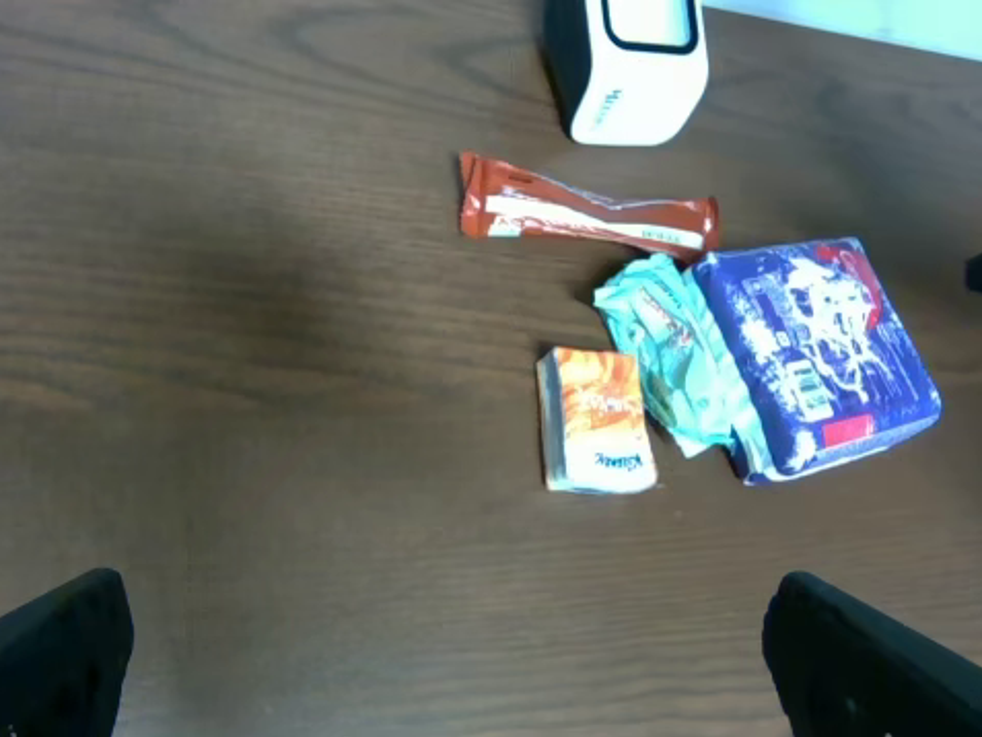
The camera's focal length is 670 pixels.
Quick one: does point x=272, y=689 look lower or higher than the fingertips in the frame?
Point x=272, y=689 is lower in the frame.
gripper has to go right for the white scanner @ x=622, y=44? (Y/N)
Y
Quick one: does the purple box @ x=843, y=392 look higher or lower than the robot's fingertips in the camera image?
In the camera image, the purple box @ x=843, y=392 appears higher than the robot's fingertips.
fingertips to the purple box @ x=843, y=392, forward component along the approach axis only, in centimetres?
24.6 centimetres from the fingertips.
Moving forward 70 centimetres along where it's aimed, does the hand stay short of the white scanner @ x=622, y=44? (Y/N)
N
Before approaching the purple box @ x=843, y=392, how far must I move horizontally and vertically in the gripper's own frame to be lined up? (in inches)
Move 8.4 inches to the right and 3.7 inches down.
